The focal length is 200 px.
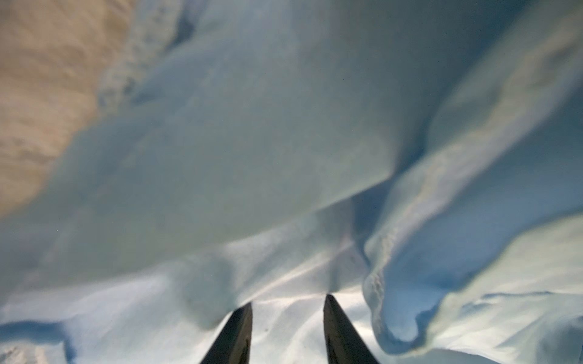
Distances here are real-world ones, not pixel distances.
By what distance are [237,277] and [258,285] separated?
0.010 meters

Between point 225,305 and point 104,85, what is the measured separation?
8.1cm

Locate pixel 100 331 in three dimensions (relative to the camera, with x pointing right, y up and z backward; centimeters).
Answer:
(-7.2, -5.2, -7.8)

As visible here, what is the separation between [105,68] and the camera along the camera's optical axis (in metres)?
0.042

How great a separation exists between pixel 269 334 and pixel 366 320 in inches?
2.21

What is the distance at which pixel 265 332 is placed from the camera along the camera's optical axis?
10.6 centimetres

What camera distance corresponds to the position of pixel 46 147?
1.86 inches

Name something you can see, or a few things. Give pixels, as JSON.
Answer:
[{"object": "cloth", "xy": [252, 142]}]

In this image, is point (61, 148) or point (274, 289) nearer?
point (61, 148)

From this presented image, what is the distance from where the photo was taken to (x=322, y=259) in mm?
86

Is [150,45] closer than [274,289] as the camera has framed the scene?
Yes

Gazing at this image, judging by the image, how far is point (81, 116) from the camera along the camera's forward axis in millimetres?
46

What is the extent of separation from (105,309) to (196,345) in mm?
44

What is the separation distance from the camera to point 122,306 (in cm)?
7.5

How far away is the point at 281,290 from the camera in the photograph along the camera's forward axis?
3.55 inches

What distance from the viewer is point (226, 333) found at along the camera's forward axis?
6.9 cm

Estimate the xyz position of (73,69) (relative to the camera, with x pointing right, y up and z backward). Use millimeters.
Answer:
(-43, 22, -41)
